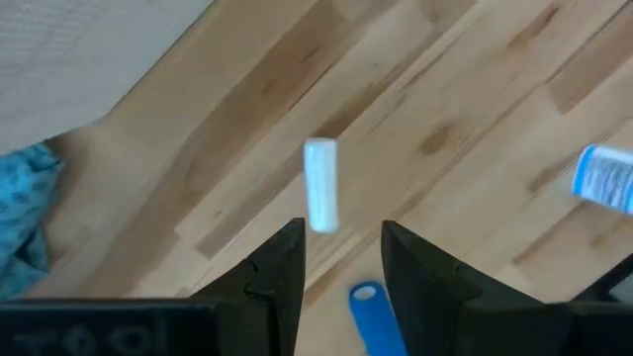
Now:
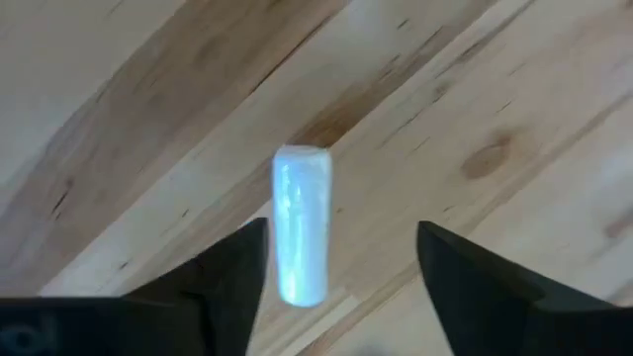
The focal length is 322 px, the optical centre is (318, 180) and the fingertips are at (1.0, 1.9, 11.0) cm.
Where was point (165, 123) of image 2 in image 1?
[244, 129]
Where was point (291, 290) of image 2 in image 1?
[318, 224]
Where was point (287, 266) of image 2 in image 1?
[315, 206]
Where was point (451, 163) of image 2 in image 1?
[413, 145]
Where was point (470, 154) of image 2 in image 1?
[425, 139]
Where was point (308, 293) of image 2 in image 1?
[328, 226]
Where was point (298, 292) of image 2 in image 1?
[323, 225]
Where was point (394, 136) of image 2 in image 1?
[374, 129]
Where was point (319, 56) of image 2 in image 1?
[329, 85]
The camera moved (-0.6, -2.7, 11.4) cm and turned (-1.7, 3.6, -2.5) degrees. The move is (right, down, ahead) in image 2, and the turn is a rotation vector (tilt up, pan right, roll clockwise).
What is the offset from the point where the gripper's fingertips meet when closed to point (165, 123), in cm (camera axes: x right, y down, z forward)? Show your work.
Same point in image 1: (244, 129)
Lens distortion: small
Without the rotation = (244, 129) rotated by (1.7, -3.6, 2.5) degrees = (224, 115)
Shift in x = 224 - 165 = 59 px
Pixels from centre = 224 - 318 = -94 px
Depth = (focal length * move right - pixels from centre * move ahead) / shift = (322 * (-0.6) - (-94) * 11.4) / 59 = (-193.2 - (-1071.6)) / 59 = 878.4 / 59 = 14.9 cm
Right of the camera = (x - centre x) * depth / focal length = (165 - 318) * 14.9 / 322 = -7.1 cm
Down from the camera = (y - centre y) * depth / focal length = (123 - 180) * 14.9 / 322 = -2.6 cm
From the fingertips = (right, down, depth) - fingertips = (-7.1, -2.6, 14.9) - (1.0, 1.9, 11.0) = (-8.1, -4.5, 3.9) cm
Between the fingers? no
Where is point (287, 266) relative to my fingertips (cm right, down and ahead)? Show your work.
Same point in image 1: (315, 206)
Lens distortion: small
Without the rotation = (315, 206) rotated by (1.7, -3.6, 2.5) degrees = (294, 196)
Shift in y = 196 - 266 = -70 px
Pixels from centre = 196 - 180 = 16 px
Depth = (focal length * move down - pixels from centre * move ahead) / shift = (322 * (-2.7) - 16 * 11.4) / (-70) = (-869.4 - 182.4) / (-70) = -1051.8 / (-70) = 15.0 cm
Right of the camera = (x - centre x) * depth / focal length = (287 - 318) * 15.0 / 322 = -1.4 cm
Down from the camera = (y - centre y) * depth / focal length = (266 - 180) * 15.0 / 322 = 4.0 cm
From the fingertips = (right, down, depth) - fingertips = (-1.4, 4.0, 15.0) - (1.0, 1.9, 11.0) = (-2.4, 2.1, 4.0) cm
Between the fingers? no
